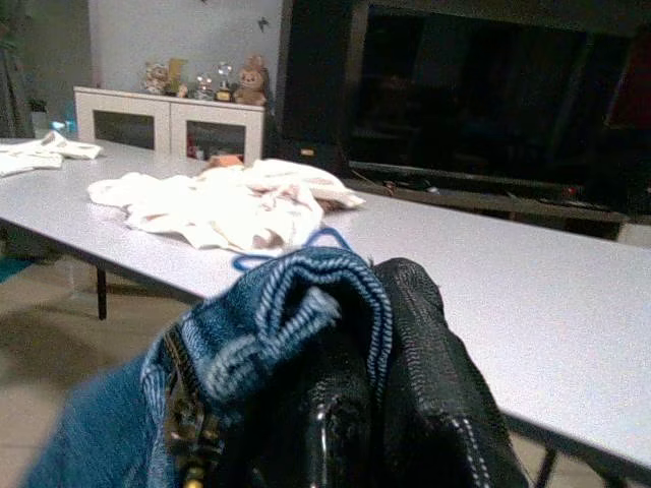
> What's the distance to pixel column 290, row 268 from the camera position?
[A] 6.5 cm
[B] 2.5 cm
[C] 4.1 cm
A
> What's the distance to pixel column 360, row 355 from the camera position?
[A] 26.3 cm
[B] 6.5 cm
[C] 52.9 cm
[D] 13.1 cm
B
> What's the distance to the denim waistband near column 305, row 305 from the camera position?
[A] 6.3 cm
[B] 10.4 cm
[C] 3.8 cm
A
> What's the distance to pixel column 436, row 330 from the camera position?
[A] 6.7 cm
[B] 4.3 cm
A
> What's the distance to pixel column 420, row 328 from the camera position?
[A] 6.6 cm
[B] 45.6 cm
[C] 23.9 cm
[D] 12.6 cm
A
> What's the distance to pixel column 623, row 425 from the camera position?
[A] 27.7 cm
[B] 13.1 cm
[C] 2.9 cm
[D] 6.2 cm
A
